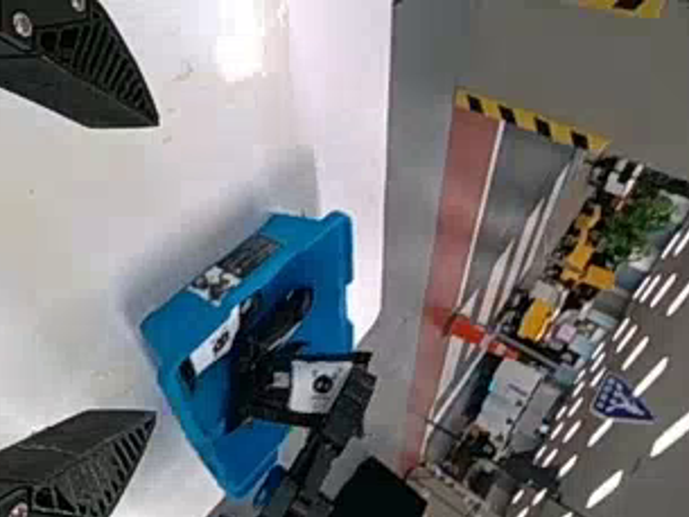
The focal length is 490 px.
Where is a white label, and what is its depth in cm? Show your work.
Location: (319, 378)
Edge pixels: (292, 387), (342, 387)
Apparent span = 342 − 292 = 50 px
True span ≈ 5.1 cm
Depth = focal length × true span ÷ apparent span = 490 × 5.1 ÷ 50 = 50.0 cm
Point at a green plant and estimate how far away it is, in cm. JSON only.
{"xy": [644, 213], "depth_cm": 909.6}
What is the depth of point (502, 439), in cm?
745.2
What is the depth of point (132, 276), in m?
0.393
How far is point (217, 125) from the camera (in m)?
0.395
